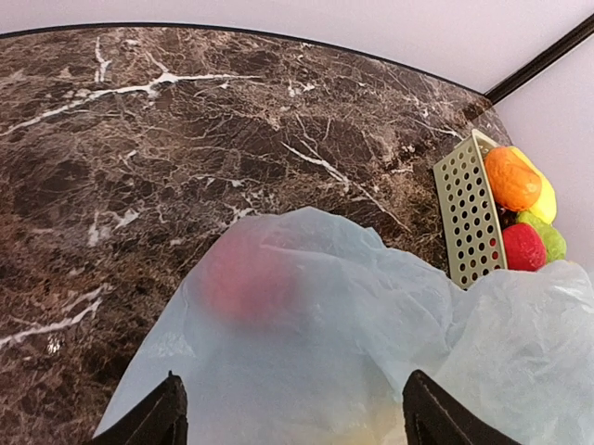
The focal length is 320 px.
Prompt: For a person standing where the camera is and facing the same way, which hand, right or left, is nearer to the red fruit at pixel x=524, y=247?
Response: right

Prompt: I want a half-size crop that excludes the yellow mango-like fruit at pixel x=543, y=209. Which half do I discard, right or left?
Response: right

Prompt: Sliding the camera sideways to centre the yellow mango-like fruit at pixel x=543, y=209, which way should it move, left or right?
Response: right

